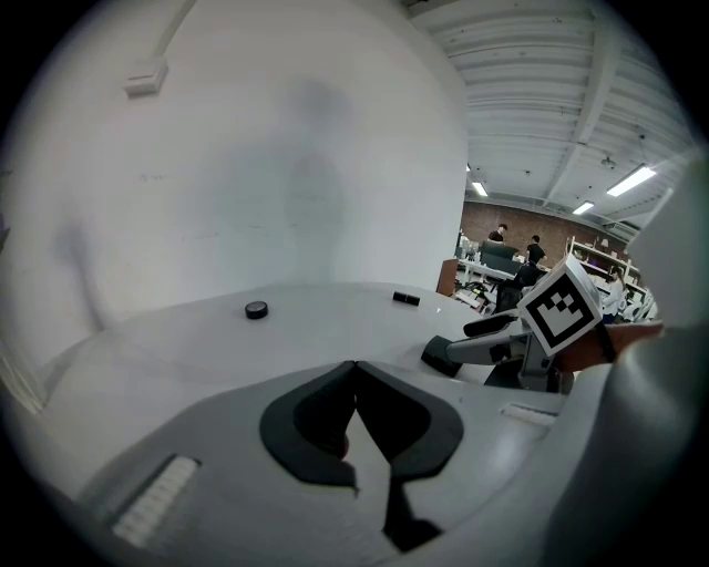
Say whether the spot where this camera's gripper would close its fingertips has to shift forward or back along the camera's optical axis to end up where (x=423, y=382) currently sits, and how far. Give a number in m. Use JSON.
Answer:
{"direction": "back", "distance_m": 0.037}

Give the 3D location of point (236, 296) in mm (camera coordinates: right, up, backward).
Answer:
(-313, -37, -393)

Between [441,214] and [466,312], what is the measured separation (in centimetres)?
90.5

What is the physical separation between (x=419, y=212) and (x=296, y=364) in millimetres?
936

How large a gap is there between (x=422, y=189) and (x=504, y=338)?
3.006ft

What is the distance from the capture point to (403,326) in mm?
349

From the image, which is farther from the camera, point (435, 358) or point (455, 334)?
point (455, 334)

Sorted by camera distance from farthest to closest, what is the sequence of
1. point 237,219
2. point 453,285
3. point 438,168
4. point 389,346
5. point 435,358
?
point 453,285
point 438,168
point 237,219
point 389,346
point 435,358

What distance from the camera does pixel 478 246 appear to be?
2.994m

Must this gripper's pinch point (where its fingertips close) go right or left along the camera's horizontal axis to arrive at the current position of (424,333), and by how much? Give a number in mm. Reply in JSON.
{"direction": "right", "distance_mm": 143}

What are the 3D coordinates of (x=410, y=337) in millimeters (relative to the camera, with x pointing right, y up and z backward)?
(114, -110, -314)

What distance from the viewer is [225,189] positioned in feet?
1.036

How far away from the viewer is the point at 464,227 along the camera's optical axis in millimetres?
4506

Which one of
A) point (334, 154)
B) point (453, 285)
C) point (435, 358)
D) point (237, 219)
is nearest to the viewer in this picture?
point (435, 358)

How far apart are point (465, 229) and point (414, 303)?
5.512m

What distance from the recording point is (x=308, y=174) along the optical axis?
0.435 m

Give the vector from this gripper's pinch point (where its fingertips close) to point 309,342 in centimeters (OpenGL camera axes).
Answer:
(-8.5, -5.4, -17.0)

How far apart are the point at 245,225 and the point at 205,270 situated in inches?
6.18

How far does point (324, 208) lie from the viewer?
0.507 metres

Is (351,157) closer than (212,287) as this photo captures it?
No

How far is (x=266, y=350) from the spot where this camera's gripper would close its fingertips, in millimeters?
214

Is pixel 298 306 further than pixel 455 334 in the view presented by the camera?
Yes

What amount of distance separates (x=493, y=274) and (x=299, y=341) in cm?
351.4

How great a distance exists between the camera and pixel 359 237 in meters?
0.641

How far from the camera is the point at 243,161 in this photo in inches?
12.38

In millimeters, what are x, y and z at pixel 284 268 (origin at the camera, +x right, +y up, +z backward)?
(-211, 43, -485)

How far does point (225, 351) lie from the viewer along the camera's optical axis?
0.225 m
